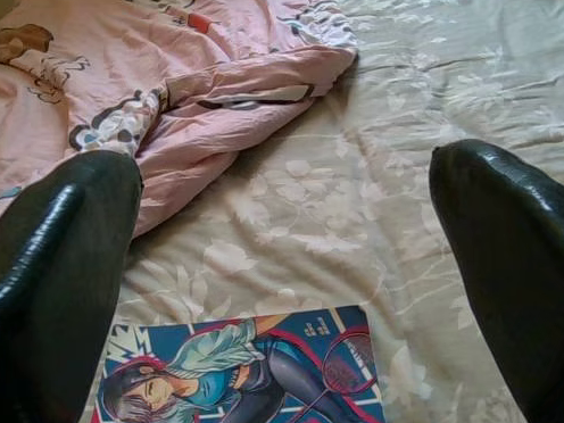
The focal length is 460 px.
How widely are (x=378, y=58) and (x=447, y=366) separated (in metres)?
0.363

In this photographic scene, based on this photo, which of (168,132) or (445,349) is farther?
(168,132)

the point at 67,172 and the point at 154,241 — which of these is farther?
the point at 154,241

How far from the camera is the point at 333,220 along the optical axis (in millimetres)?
336

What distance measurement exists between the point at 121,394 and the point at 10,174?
24.7cm

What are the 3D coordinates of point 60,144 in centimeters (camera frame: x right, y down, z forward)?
(-20.7, -6.2, 42.1)

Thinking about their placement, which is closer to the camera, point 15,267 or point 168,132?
point 15,267

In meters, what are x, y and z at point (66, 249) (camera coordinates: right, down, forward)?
(-0.031, 0.006, 0.065)

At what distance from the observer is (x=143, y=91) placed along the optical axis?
18.39 inches

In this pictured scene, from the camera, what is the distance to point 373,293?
286mm

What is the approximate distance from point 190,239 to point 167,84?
6.40 inches

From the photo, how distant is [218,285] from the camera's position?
11.79 inches

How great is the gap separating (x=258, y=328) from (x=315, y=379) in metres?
0.044

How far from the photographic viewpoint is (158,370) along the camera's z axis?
25.1 cm

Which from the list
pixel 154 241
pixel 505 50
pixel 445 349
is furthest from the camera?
pixel 505 50

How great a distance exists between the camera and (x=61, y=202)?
6.8 centimetres

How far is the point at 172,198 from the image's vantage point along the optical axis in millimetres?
339

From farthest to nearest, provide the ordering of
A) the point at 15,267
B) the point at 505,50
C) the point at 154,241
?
the point at 505,50, the point at 154,241, the point at 15,267

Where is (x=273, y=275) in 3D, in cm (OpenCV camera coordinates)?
(-0.5, 4.3, 30.2)

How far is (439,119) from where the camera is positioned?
1.361 feet

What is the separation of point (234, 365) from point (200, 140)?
18.3 centimetres

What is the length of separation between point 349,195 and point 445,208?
0.260m

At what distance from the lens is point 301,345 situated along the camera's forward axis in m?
0.254
